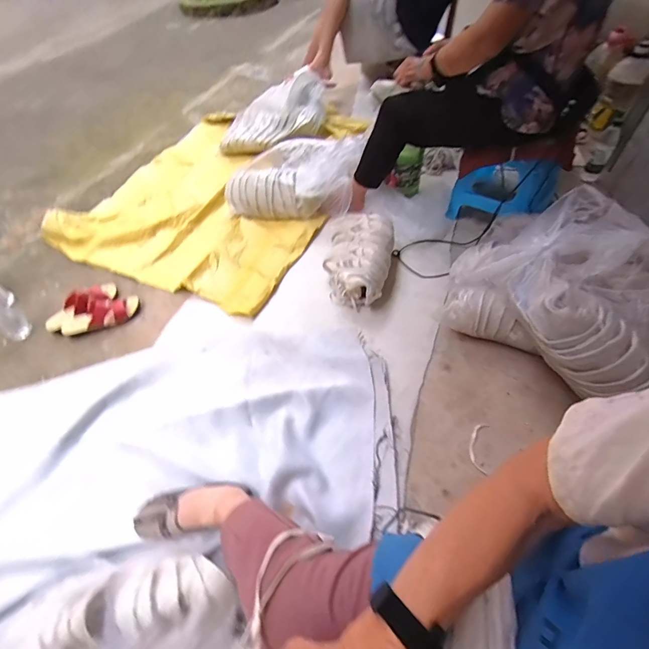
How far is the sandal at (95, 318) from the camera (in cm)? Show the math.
Opposite edges: (60, 324), (140, 305)
Actual size ≈ 25.1 cm
Size in the image = sqrt((140 - 60)^2 + (324 - 305)^2) = 82 px
Focal length ≈ 380 px
Depth = focal length * actual size / size in the image = 380 * 25.1 / 82 = 116.3 cm
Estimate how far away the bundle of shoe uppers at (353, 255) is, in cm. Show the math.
Opposite edges: (358, 213), (358, 308)
Actual size ≈ 30.2 cm
Size in the image = 308 - 213 = 95 px
Depth = focal length * actual size / size in the image = 380 * 30.2 / 95 = 120.8 cm
